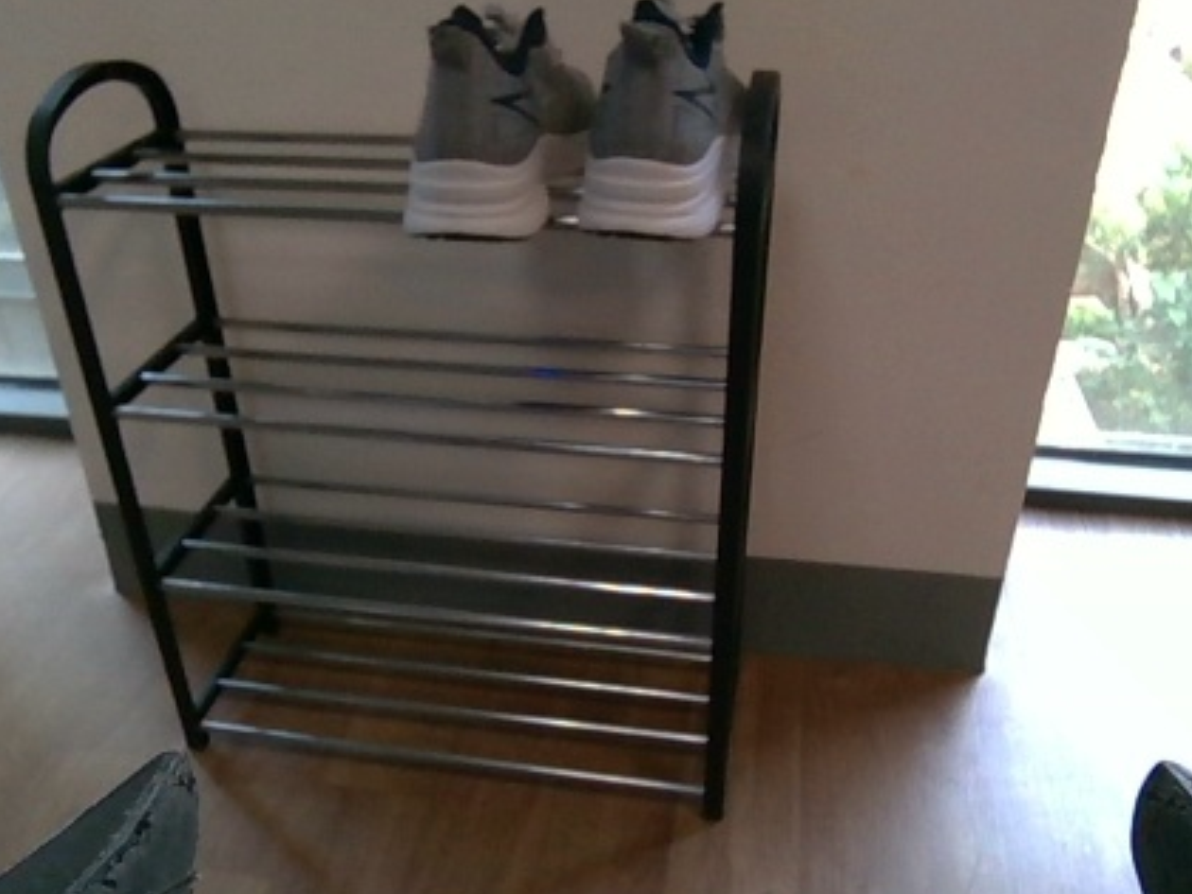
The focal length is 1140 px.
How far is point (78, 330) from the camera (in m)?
0.825
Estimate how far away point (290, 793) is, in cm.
95.7
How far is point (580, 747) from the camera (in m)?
1.003
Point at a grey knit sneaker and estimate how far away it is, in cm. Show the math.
Location: (671, 100)
Endpoints: (651, 233), (680, 25)
Size in the image = √((680 - 651)² + (233 - 25)²) = 210 px
Physical size ≈ 11.2 cm
Depth = focal length · physical size / size in the image = 1140 · 11.2 / 210 = 60.8 cm
